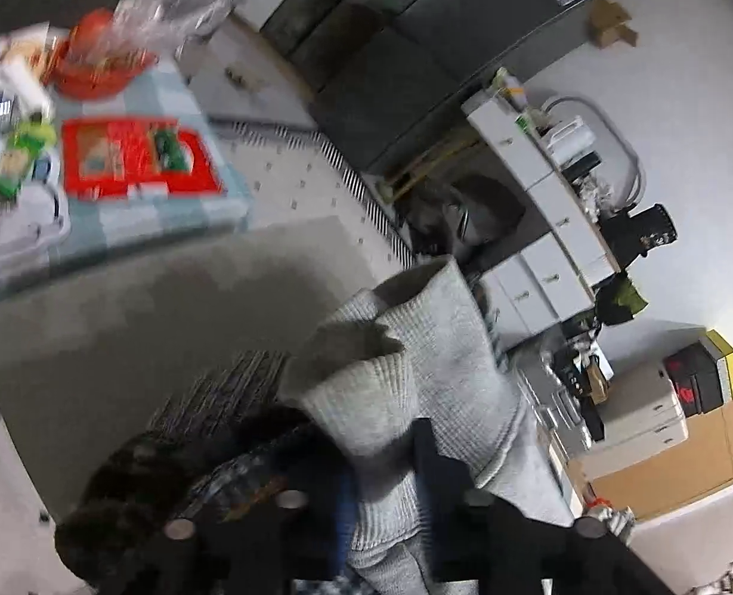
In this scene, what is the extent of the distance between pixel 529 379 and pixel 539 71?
1.523m

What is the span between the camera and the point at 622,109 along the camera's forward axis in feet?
4.334

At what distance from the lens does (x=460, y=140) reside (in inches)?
58.27

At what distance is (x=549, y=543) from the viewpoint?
2.24 inches

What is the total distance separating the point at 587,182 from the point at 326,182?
42.71 inches

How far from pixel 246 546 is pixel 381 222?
5.010 feet

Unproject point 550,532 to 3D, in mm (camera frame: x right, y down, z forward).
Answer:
(39, 49, 59)

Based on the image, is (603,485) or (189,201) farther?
(603,485)

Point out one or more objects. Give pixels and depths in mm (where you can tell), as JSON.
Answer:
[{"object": "grey rug", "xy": [145, 319], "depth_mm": 216}, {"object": "ribbed cuff", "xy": [384, 360]}, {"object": "orange basket", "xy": [98, 62]}, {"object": "red box", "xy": [139, 158], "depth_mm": 411}]

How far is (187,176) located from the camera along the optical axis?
0.459 metres

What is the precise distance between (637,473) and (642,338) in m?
0.961

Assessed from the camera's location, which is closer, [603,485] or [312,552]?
[312,552]

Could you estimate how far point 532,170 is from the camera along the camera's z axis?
128.3 cm

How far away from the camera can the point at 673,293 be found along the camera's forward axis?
56.03 inches

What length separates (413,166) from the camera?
1.665 metres

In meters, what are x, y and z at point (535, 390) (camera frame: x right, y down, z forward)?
(0.656, 0.351, 1.288)

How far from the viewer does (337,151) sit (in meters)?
1.614

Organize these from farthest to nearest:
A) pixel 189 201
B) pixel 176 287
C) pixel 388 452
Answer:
pixel 189 201 > pixel 176 287 > pixel 388 452
